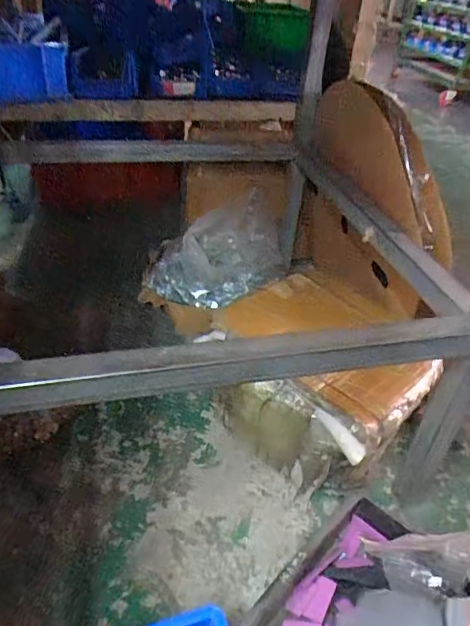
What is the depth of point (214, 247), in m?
0.849
